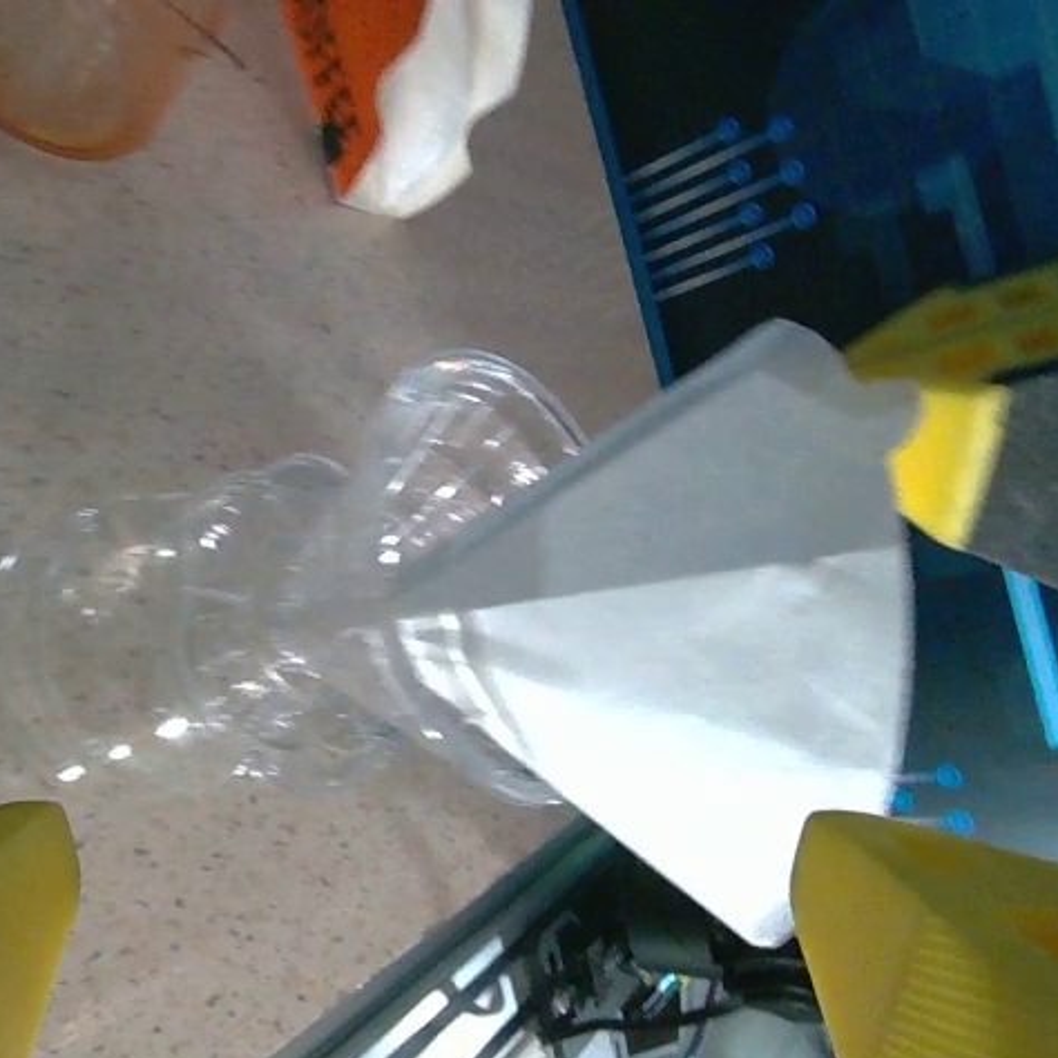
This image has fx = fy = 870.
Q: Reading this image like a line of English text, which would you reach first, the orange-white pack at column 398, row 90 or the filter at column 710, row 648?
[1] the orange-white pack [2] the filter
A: [1]
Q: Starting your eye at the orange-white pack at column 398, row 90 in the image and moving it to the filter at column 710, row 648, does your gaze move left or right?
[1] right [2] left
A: [1]
